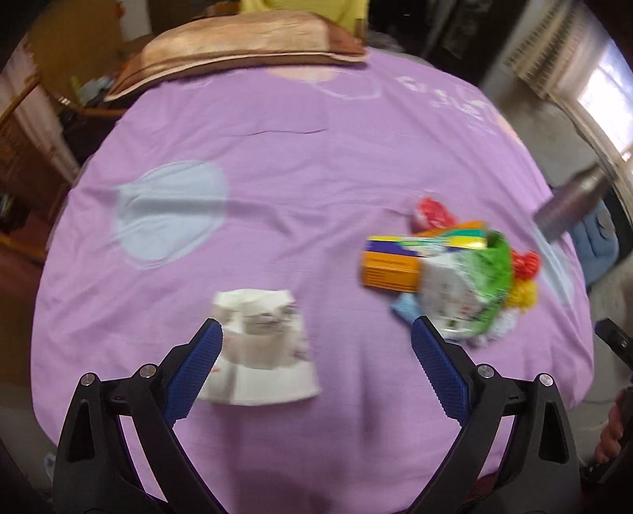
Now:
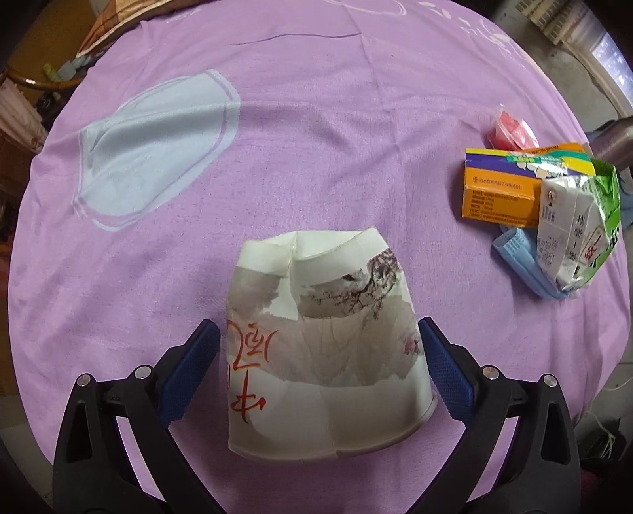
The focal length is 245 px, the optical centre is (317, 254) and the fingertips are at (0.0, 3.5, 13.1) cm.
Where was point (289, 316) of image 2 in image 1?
[238, 331]
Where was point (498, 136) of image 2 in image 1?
[415, 218]
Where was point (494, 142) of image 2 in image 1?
[413, 223]
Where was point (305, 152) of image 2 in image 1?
[263, 236]
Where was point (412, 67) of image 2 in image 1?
[359, 159]
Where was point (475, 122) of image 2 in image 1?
[401, 207]
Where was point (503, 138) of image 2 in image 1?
[418, 220]
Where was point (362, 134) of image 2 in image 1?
[302, 225]
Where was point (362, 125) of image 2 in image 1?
[303, 218]
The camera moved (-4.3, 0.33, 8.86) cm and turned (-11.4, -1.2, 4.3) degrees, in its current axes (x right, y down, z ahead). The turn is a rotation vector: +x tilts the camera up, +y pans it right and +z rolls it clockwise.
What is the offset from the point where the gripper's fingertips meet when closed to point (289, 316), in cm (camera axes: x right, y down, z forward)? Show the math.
In image 1: (238, 331)
Lens distortion: too large to triangulate
Depth: about 8.5 cm
Right of the camera = (x - centre x) * depth / focal length = (289 - 317) * 8.5 / 245 = -1.0 cm
Down from the camera = (y - centre y) * depth / focal length = (316 - 254) * 8.5 / 245 = 2.2 cm
Offset = (right, down, depth) - fingertips = (-1.0, 2.2, 8.5) - (0.0, 3.5, 13.1) = (-1.0, -1.3, -4.6) cm
Between the fingers? no
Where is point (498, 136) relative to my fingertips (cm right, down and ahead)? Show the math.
In image 1: (415, 218)
Lens distortion: too large to triangulate
Depth: about 14.2 cm
Right of the camera: about 14.8 cm
Down from the camera: about -9.7 cm
Offset = (right, down, depth) - fingertips = (14.8, -9.7, 14.2) - (0.0, 3.5, 13.1) = (14.8, -13.2, 1.1) cm
Between the fingers? no
